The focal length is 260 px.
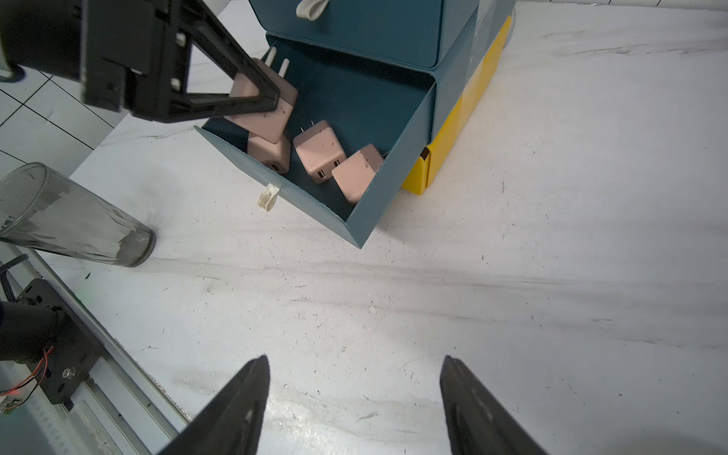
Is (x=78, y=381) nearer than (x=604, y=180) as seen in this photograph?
No

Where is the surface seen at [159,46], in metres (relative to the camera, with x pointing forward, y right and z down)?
(0.137, -0.105, -0.091)

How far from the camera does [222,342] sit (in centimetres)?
29.7

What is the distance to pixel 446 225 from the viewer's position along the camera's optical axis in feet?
0.973

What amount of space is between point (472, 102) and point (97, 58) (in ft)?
1.125

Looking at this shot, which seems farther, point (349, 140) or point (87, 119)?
point (87, 119)

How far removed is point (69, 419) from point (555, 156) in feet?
2.109

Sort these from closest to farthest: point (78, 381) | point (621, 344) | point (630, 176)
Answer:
1. point (621, 344)
2. point (630, 176)
3. point (78, 381)

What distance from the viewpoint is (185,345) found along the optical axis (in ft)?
1.002

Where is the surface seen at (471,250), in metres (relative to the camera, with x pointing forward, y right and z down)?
(0.279, 0.128, 0.024)

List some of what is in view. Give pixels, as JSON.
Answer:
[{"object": "glass tumbler", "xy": [71, 213]}, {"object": "yellow box", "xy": [454, 137]}]

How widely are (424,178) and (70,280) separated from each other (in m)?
0.532

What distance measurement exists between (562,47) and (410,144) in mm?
350

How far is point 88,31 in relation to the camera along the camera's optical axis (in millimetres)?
122

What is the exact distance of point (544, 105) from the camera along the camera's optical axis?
0.333 meters

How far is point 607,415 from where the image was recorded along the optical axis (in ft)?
0.675

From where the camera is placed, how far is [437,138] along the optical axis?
255mm

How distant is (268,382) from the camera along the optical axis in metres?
0.098
